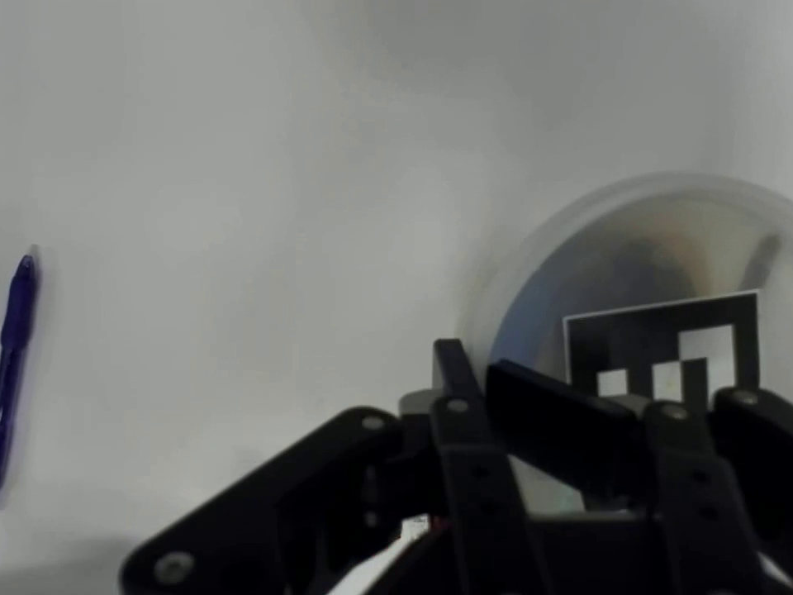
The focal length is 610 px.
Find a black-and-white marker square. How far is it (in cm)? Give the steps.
Pixel: (671, 349)
Edge pixels: (569, 370), (759, 346)
Span in the image = √((759 − 569)² + (370 − 346)²) = 192 px
Actual span ≈ 6.1 cm
Depth = focal length × actual span / span in the image = 610 × 6.1 / 192 = 19.4 cm
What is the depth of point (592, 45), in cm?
24.5
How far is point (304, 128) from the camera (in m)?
0.27
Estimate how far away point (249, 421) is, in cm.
29.5
